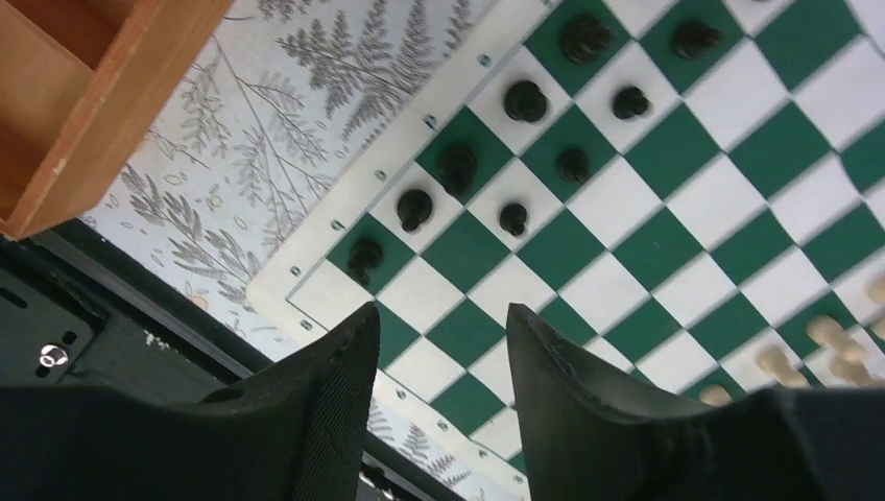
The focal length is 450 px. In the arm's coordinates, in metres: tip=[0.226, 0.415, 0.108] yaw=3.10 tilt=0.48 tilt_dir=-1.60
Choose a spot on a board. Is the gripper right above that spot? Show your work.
Board: at (668, 262)
Spot straight below the gripper: (447, 219)
Error right in the image ≈ 0.122 m
Error up in the image ≈ -0.026 m
Image right, in the arm's axes = (cos(yaw), sin(yaw)) = (cos(3.10), sin(3.10)) = (-0.999, 0.042)
Image up, in the arm's axes = (-sin(yaw), cos(yaw)) = (-0.042, -0.999)
Move = error right × image right + error up × image up = 0.122 × (-0.999, 0.042) + (-0.026) × (-0.042, -0.999) = (-0.121, 0.031) m
Target = tip + move = (0.226, 0.415) + (-0.121, 0.031) = (0.105, 0.446) m
Distance to move = √((-0.121)² + 0.031²) = 0.125 m
Lined up (within 0.02 m)? 0.125 ≥ 0.02, so no
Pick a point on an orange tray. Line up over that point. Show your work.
Orange tray: at (95, 104)
Spot straight below the gripper: (447, 219)
Error right in the image ≈ -0.135 m
Error up in the image ≈ 0.063 m
Image right, in the arm's axes = (cos(yaw), sin(yaw)) = (cos(3.10), sin(3.10)) = (-0.999, 0.042)
Image up, in the arm's axes = (-sin(yaw), cos(yaw)) = (-0.042, -0.999)
Move = error right × image right + error up × image up = -0.135 × (-0.999, 0.042) + 0.063 × (-0.042, -0.999) = (0.132, -0.069) m
Target = tip + move = (0.226, 0.415) + (0.132, -0.069) = (0.358, 0.346) m
Distance to move = √(0.132² + (-0.069)²) = 0.149 m
Lined up before moving (within 0.02 m)? 0.149 ≥ 0.02, so no
